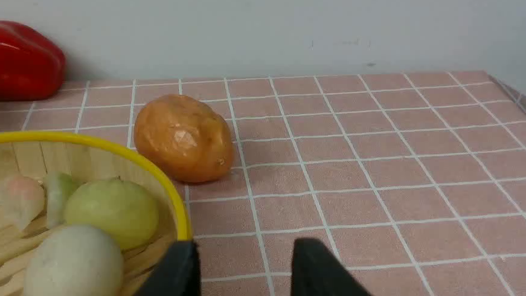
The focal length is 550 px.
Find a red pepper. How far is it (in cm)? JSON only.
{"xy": [14, 61], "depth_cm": 51.0}
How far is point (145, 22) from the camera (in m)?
0.56
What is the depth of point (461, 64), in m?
0.61
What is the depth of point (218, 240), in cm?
37.1
